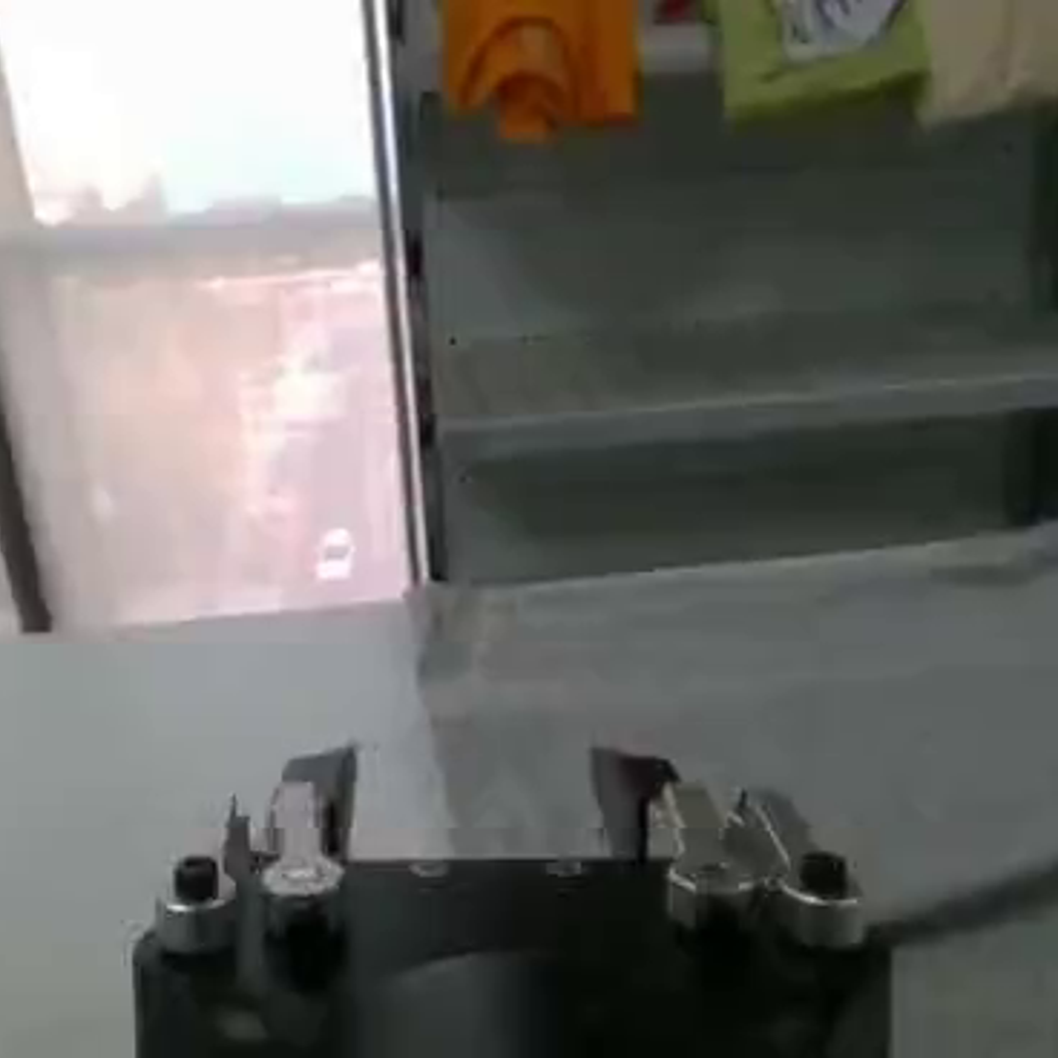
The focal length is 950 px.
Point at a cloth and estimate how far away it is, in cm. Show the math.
Pixel: (539, 53)
Edge pixels: (444, 71), (636, 71)
Size in pixels = 636 - 444 = 192 px
True size ≈ 17.9 cm
Depth = focal length * true size / size in pixels = 950 * 17.9 / 192 = 88.6 cm
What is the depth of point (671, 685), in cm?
38.7
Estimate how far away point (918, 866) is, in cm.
28.1
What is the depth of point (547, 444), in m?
1.005
